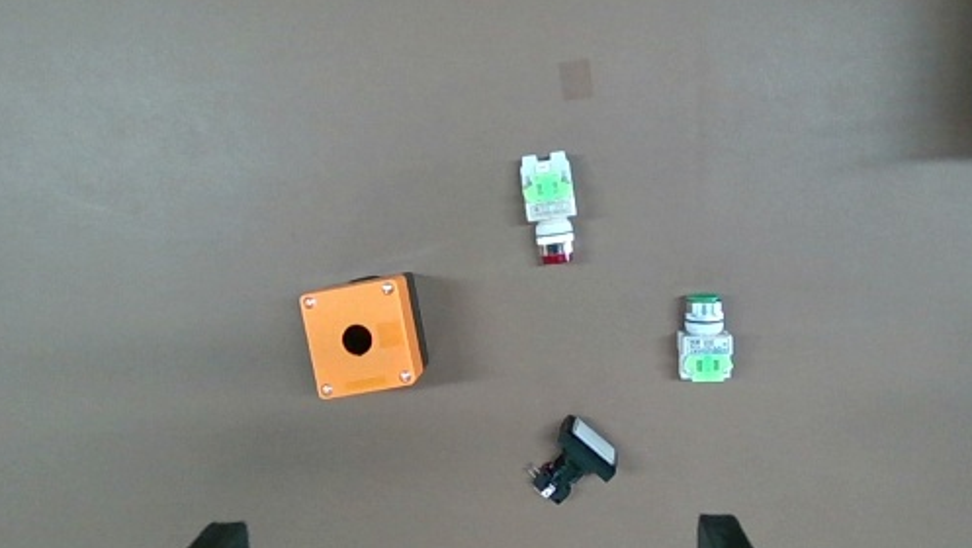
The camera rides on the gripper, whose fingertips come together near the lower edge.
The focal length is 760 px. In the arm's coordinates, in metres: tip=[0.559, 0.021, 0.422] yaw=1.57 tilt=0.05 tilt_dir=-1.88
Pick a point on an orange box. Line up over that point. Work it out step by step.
Orange box: at (366, 333)
Going straight down, the gripper lands at: (540, 289)
Error right in the picture ≈ -0.123 m
Error up in the picture ≈ -0.022 m
Picture right, in the arm's axes = (cos(yaw), sin(yaw)) = (cos(1.57), sin(1.57)) = (0.001, 1.000)
Picture up, in the arm's axes = (-sin(yaw), cos(yaw)) = (-1.000, 0.001)
Move = error right * picture right + error up * picture up = -0.123 * (0.001, 1.000) + (-0.022) * (-1.000, 0.001) = (0.022, -0.123) m
New position = tip + move = (0.559, 0.021) + (0.022, -0.123) = (0.581, -0.102) m
Distance to move = sqrt(0.022^2 + (-0.123)^2) = 0.125 m
Lined up to begin with (within 0.02 m)? 0.125 >= 0.02, so no
